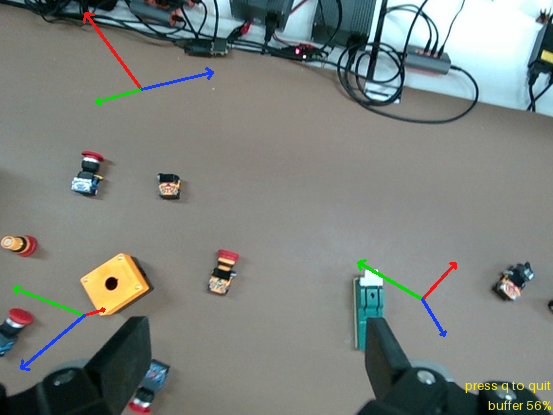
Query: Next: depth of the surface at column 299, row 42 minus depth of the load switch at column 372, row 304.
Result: The gap is 176mm.
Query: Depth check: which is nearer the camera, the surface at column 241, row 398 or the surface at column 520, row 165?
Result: It looks like the surface at column 241, row 398 is nearer.
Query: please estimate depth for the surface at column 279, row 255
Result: 684mm.
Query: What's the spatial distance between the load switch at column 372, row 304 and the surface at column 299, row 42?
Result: About 566mm, straight-line.
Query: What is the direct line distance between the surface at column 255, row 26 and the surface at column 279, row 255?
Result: Around 504mm.
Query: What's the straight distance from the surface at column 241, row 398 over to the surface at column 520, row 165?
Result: They're about 698mm apart.
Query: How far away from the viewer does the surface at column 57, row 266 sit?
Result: Maybe 679mm.
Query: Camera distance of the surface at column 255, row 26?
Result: 801mm.
